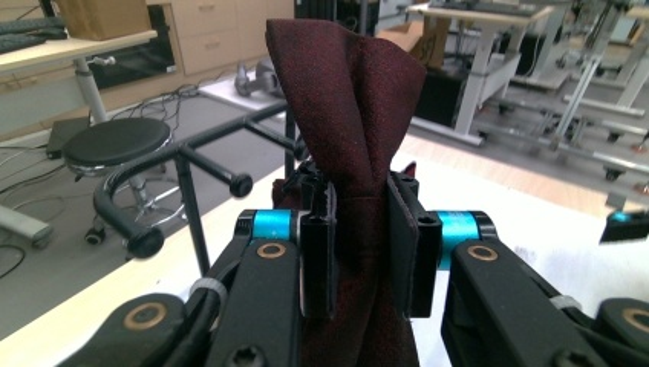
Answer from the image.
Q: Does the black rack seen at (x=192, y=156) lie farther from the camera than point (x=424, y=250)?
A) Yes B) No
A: A)
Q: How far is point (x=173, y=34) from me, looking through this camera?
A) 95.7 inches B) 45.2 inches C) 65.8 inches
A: A)
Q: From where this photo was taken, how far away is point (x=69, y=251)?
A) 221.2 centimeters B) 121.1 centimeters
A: B)
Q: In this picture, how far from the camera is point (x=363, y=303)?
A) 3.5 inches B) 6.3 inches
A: A)
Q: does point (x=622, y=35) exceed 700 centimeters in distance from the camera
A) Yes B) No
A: B)
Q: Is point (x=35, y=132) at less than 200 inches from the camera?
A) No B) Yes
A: B)
